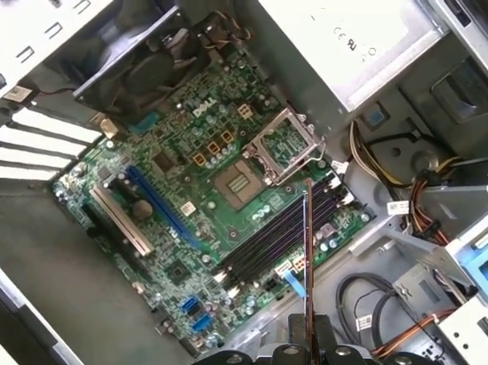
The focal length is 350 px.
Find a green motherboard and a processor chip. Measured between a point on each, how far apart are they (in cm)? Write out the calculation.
Green motherboard: at (192, 208), depth ≈ 36.9 cm
Processor chip: at (237, 184), depth ≈ 36.7 cm
Offset across the image ≈ 5.4 cm
Depth offset = 36.9 - 36.7 = 0.2 cm
Straight-line distance = √(offset across the image² + depth offset²) = √(5.4² + 0.2²) = 5.4 cm
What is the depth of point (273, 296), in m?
0.38
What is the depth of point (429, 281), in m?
0.33
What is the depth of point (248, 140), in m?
0.36
